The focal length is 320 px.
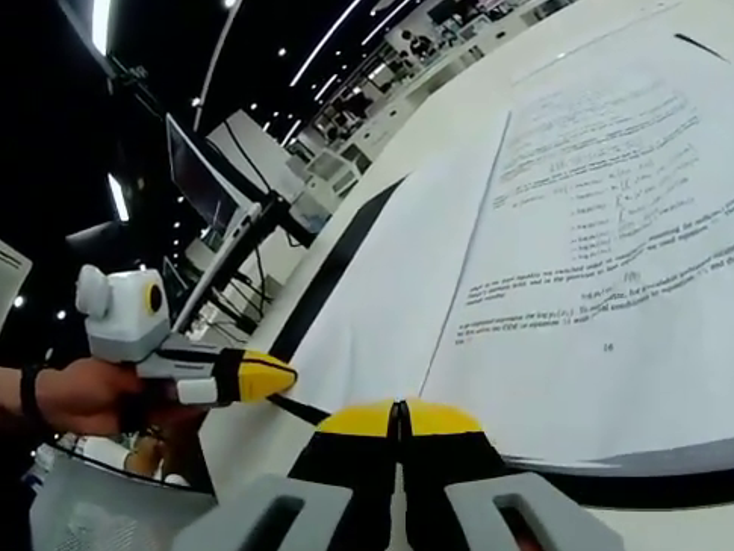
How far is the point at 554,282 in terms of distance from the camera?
0.341ft

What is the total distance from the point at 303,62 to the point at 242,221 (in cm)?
556.5

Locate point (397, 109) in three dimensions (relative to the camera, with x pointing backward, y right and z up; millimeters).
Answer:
(-2449, 237, 1402)

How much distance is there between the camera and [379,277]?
246 millimetres

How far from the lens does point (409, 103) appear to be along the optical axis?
2.404 metres

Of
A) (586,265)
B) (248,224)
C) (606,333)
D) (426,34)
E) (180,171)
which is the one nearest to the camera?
(606,333)

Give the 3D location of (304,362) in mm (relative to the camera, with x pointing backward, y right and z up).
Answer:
(-251, -51, -71)

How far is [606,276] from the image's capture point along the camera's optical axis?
0.085 metres

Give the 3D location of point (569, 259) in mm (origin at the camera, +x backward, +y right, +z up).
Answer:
(-104, 76, 6)

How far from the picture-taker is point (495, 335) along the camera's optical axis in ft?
0.368

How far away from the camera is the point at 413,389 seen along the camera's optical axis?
0.421ft

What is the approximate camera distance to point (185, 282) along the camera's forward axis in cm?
130.2

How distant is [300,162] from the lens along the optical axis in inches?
149.53

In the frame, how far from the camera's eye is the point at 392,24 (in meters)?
4.540

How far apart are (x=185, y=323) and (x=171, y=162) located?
39.7 cm

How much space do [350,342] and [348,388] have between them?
42 millimetres

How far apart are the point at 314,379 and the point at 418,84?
2.825 metres

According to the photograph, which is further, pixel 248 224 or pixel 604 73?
pixel 248 224

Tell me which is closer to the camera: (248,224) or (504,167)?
(504,167)

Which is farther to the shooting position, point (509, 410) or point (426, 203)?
point (426, 203)

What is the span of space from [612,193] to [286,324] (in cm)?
36.5

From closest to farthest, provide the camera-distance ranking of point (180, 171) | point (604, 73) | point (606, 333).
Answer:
1. point (606, 333)
2. point (604, 73)
3. point (180, 171)

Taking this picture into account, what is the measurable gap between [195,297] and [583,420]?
1.701 feet
